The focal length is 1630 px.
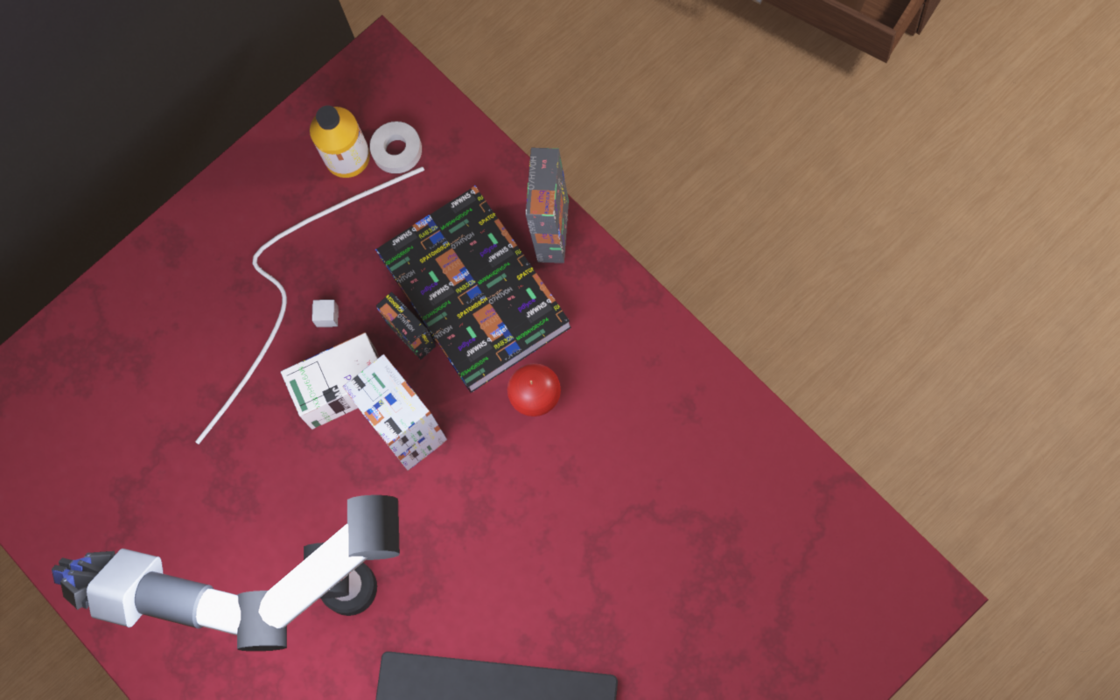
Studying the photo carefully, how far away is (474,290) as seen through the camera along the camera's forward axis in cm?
220.5

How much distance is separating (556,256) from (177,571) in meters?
0.655

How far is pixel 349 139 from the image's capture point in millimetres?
2207

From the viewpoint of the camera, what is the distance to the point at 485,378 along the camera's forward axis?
2.184 metres

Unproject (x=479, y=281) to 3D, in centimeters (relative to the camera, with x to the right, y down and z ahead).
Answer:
(-10.8, -9.3, 220.8)

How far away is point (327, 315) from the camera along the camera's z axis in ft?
7.257

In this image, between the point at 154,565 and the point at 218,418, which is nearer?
the point at 154,565

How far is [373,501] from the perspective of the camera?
1724mm

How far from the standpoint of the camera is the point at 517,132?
10.347 feet

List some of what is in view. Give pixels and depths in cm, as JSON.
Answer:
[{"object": "box", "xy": [395, 412], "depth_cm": 203.3}]

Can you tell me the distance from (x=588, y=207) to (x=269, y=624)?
4.844 feet

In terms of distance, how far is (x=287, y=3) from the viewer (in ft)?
8.164

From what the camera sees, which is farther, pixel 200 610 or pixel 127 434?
pixel 127 434

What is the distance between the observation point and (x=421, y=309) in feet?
7.228

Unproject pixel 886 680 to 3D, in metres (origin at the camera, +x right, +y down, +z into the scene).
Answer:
(0.409, 0.414, 2.048)

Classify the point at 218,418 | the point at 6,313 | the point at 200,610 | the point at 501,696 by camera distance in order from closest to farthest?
the point at 200,610
the point at 501,696
the point at 218,418
the point at 6,313

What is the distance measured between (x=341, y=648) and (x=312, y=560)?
387 millimetres

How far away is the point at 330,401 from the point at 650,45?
1334mm
